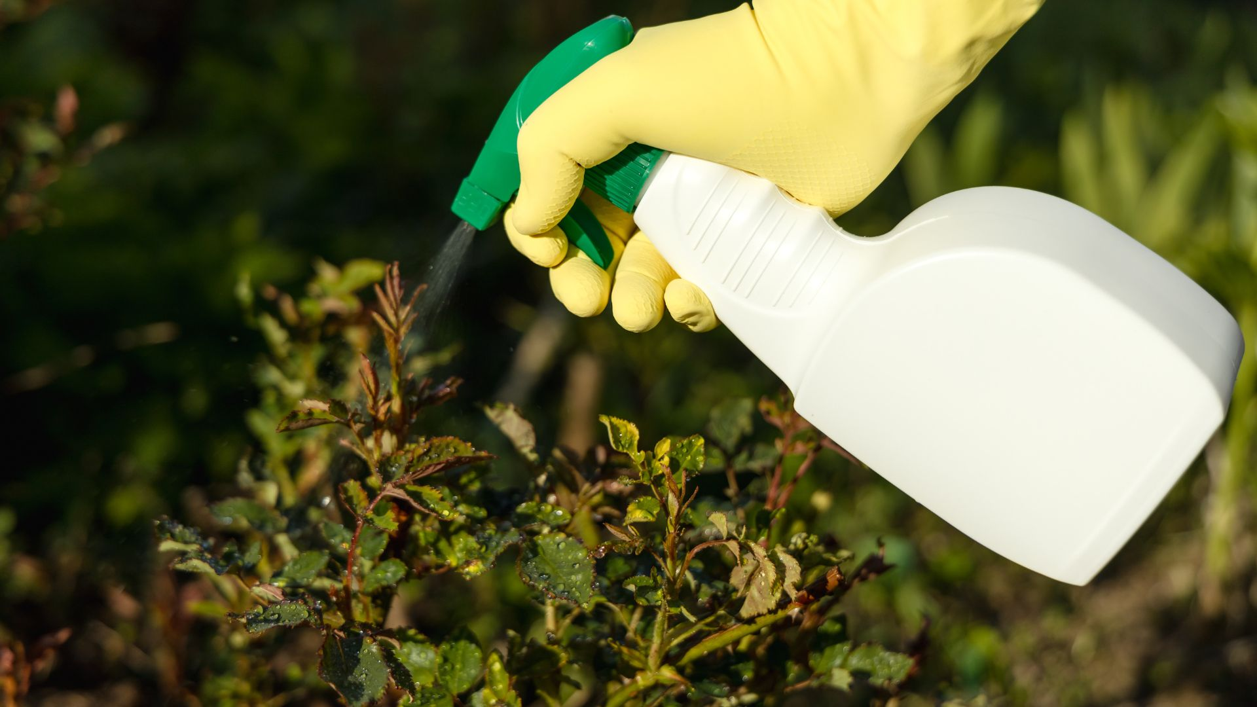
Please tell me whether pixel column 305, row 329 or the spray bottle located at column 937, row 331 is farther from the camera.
pixel column 305, row 329
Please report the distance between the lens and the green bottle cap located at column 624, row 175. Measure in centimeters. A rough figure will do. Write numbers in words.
forty-three centimetres
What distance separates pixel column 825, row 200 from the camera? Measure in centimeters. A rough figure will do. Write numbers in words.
forty-three centimetres
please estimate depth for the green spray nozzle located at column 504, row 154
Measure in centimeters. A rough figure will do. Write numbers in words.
forty-four centimetres
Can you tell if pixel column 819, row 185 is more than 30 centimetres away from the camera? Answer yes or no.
yes
